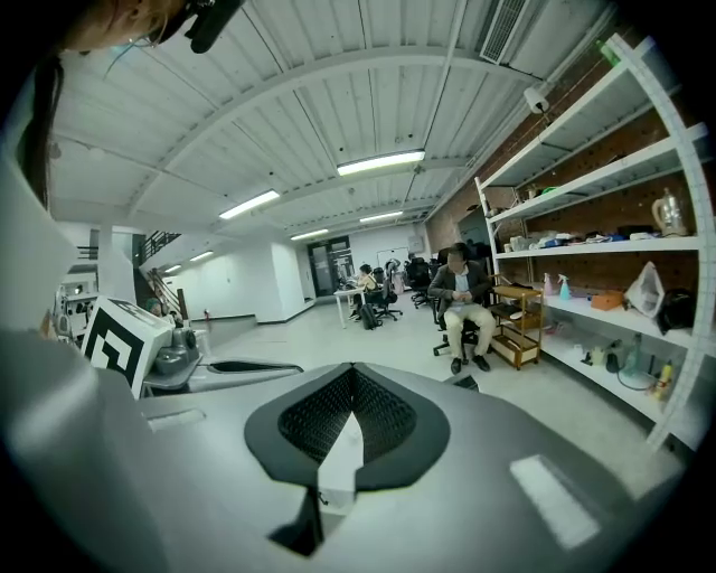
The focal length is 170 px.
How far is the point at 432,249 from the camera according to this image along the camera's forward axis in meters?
4.844

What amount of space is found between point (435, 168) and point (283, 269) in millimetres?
4500

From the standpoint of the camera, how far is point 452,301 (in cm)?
160.8

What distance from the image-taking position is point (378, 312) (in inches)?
138.96

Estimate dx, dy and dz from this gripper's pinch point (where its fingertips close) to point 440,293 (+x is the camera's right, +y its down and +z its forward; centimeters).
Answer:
(81.8, 4.9, 140.5)

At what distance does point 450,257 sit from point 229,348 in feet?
13.318

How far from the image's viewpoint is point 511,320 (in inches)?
44.99

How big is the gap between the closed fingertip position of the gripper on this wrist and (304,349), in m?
2.746

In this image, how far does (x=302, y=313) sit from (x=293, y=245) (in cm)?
230.1

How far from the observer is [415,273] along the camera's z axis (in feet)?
13.132

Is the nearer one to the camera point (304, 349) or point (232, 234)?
point (304, 349)

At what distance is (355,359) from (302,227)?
4205 mm

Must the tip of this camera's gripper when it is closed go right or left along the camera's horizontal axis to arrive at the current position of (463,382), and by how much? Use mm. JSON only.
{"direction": "right", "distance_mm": 489}

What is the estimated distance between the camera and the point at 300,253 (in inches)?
218.97

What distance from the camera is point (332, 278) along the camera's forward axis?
541.6 centimetres

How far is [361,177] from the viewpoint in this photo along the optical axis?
2634 millimetres

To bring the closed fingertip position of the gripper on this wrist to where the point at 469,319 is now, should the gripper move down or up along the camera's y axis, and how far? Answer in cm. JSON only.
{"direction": "down", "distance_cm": 30.1}

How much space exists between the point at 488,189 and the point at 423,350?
8.521 feet

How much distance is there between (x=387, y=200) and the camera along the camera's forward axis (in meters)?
4.222

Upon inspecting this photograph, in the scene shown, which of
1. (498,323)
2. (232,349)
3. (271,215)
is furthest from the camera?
(271,215)

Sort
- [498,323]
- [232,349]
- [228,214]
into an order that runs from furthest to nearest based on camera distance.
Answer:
[232,349] → [228,214] → [498,323]

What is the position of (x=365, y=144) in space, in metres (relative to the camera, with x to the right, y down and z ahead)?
(0.146, -1.924, 1.981)

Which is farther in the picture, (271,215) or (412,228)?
(412,228)

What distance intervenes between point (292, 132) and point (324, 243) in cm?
380.8

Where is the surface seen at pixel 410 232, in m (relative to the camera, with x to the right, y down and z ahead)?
(1.694, -1.563, 4.963)

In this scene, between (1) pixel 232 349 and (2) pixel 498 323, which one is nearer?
(2) pixel 498 323

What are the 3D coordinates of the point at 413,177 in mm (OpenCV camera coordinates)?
(1214, -2194, 3093)
